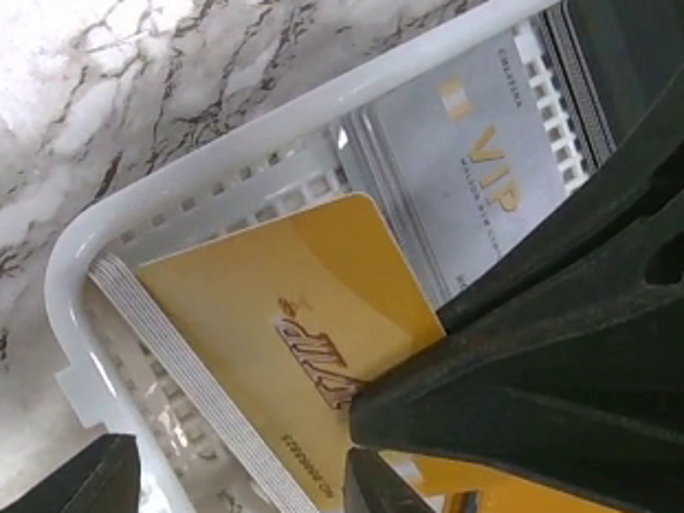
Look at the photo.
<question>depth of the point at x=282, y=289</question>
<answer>approximately 170 mm</answer>
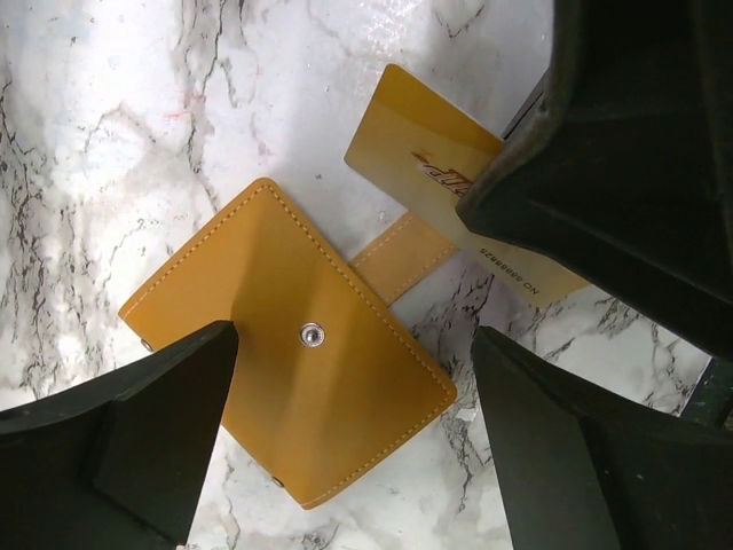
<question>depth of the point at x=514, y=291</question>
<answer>approximately 157 mm</answer>
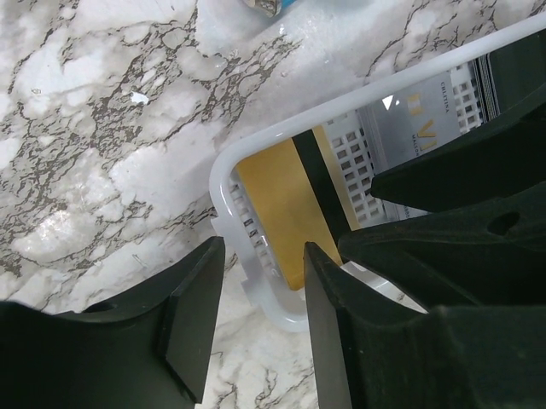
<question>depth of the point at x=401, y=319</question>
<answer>approximately 67 mm</answer>
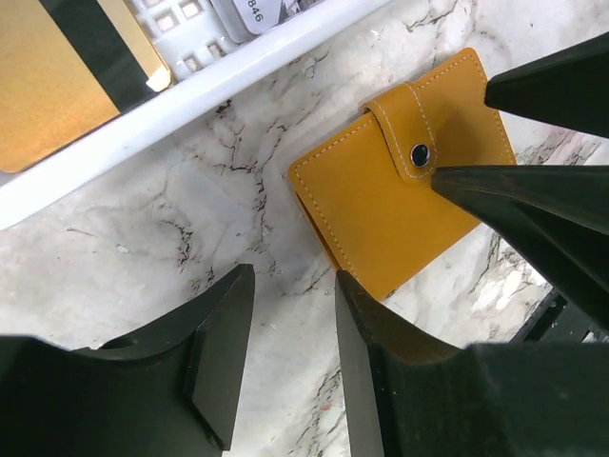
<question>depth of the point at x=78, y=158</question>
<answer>approximately 87 mm</answer>
